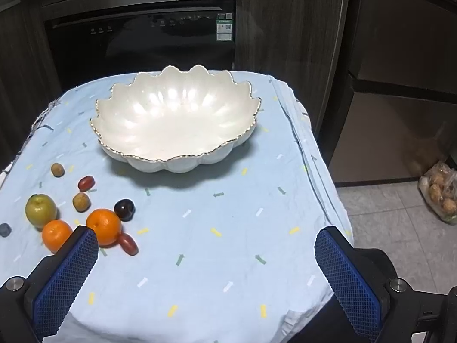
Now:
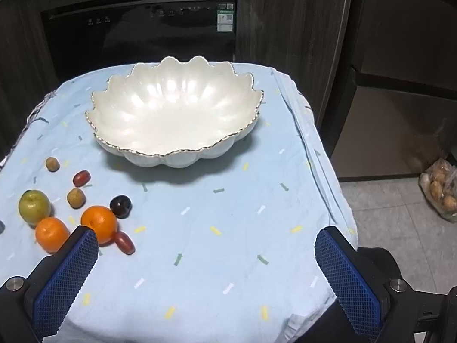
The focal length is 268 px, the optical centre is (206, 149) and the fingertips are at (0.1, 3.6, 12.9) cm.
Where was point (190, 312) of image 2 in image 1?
[191, 310]
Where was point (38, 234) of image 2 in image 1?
[45, 236]
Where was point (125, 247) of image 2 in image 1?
[129, 248]
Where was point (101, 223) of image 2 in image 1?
[106, 225]
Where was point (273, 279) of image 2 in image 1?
[272, 278]
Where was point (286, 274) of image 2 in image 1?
[284, 274]
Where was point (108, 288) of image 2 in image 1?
[111, 288]
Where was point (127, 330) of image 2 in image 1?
[130, 327]
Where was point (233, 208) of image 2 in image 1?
[232, 211]
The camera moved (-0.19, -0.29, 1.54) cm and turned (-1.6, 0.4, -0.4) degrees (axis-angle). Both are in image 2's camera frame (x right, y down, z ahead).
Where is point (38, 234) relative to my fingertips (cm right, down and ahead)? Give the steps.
Same point in image 1: (45, 236)
Lens distortion: too large to triangulate
Depth by eye ≈ 26.5 cm
Right of the camera ≈ -20.3 cm
Down from the camera ≈ 10.3 cm
Offset = (right, down, depth) - fingertips = (-20.3, 10.3, 26.5) - (0.1, 3.6, 12.9) = (-20.4, 6.7, 13.6) cm
Would closing now pinch that exact spot? no
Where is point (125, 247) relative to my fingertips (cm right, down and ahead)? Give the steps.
Same point in image 1: (129, 248)
Lens distortion: too large to triangulate
Depth by eye ≈ 28.3 cm
Right of the camera ≈ -9.3 cm
Down from the camera ≈ 11.2 cm
Offset = (right, down, depth) - fingertips = (-9.3, 11.2, 28.3) - (0.1, 3.6, 12.9) = (-9.4, 7.6, 15.4) cm
Would closing now pinch that exact spot? no
